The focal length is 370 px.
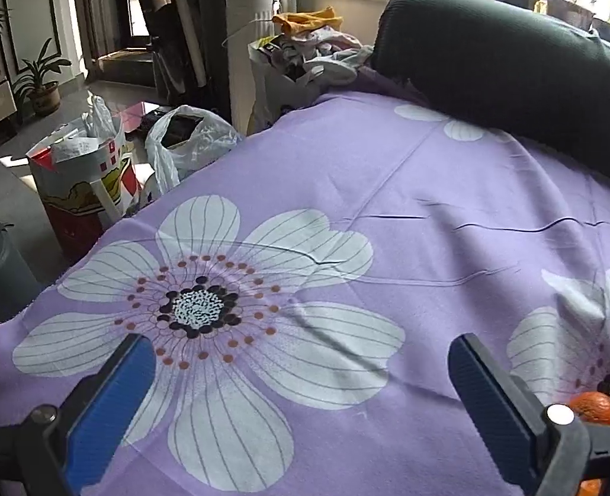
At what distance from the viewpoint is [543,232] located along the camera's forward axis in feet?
0.986

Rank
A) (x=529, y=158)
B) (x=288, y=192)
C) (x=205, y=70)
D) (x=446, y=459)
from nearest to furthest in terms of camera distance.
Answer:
(x=446, y=459)
(x=288, y=192)
(x=529, y=158)
(x=205, y=70)

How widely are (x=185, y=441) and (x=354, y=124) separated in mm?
392

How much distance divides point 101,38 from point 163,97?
85.6 centimetres

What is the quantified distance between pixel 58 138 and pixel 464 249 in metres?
0.868

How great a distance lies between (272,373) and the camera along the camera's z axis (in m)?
0.203

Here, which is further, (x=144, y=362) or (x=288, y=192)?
(x=288, y=192)

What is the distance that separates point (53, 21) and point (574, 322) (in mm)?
2395

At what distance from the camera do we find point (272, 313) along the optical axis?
0.765ft

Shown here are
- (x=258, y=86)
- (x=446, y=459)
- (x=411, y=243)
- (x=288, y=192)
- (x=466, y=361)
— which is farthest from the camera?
(x=258, y=86)

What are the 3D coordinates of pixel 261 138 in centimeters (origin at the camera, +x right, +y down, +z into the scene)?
(-5.0, -12.6, 40.3)

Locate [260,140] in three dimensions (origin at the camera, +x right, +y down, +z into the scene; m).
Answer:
(-0.051, -0.121, 0.398)

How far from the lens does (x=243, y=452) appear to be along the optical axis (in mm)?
167

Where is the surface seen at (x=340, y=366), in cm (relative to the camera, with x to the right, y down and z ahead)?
(2.1, 7.1, 20.8)

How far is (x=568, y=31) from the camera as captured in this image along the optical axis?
1.340 feet

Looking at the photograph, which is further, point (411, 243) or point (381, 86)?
point (381, 86)

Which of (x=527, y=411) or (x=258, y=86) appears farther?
(x=258, y=86)

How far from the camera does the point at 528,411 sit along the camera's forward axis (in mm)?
68

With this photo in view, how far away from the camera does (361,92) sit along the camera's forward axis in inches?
21.34

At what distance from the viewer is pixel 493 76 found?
1.542 feet

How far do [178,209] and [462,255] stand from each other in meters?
0.244

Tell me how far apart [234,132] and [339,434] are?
0.491 metres

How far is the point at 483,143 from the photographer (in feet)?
1.410
